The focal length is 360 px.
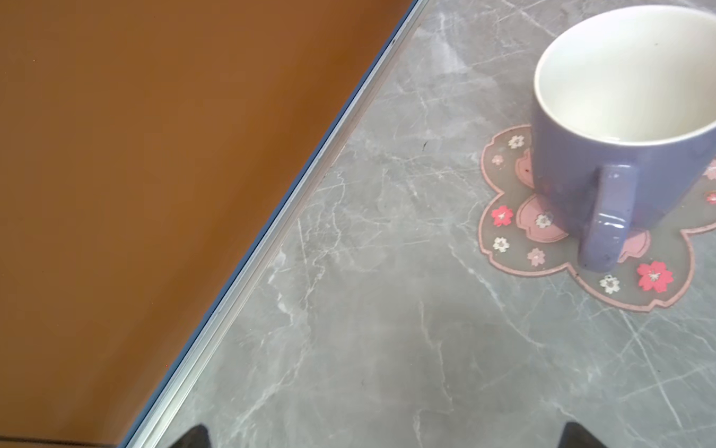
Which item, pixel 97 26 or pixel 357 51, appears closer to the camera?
pixel 97 26

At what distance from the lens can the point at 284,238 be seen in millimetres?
307

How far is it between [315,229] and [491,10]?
0.280 m

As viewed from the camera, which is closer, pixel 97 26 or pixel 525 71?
pixel 97 26

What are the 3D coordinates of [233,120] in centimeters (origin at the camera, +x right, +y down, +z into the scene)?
(-10.9, -8.5, 33.2)

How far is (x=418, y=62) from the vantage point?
0.365m

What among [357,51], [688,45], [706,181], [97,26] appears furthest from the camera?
[357,51]

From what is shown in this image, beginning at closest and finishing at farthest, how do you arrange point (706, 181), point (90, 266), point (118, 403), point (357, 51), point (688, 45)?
point (688, 45) < point (706, 181) < point (90, 266) < point (118, 403) < point (357, 51)

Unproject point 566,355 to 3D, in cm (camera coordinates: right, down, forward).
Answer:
(11.5, 6.8, 18.5)

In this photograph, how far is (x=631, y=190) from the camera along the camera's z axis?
142mm

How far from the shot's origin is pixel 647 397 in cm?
16.2

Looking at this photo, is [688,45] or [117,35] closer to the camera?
[688,45]

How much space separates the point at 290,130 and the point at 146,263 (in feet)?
0.582

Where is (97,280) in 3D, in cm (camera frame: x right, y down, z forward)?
(-18.7, 3.9, 27.4)

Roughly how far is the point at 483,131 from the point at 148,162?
0.261 m

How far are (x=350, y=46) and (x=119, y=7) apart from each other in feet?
0.771

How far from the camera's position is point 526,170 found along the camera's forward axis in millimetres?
251

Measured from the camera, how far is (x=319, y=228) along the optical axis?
298 millimetres

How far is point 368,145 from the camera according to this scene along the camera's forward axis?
32.8 cm

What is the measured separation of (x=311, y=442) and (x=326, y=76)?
1.112ft

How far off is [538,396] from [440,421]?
5.4 cm

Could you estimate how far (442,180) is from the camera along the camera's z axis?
10.91 inches

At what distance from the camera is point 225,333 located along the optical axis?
27.8 cm
